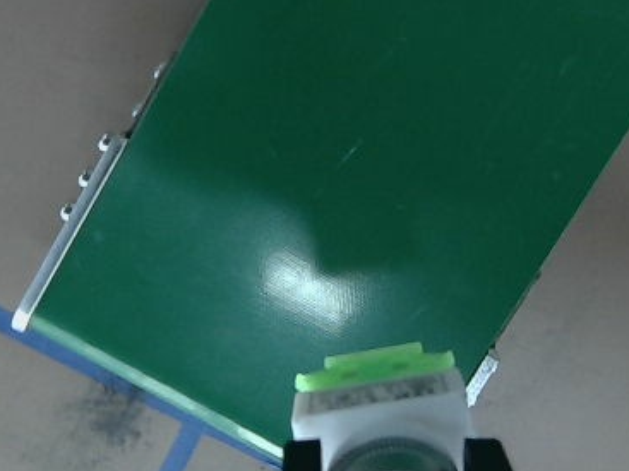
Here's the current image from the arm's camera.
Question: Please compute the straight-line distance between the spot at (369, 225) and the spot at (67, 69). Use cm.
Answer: ~15.5 cm

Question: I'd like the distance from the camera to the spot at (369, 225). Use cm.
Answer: ~27.9 cm

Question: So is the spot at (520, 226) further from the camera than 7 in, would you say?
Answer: yes

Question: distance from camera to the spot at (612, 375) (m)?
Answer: ~0.370 m

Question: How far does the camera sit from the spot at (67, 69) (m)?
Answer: ~0.341 m

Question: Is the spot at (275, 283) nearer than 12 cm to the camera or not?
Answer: no

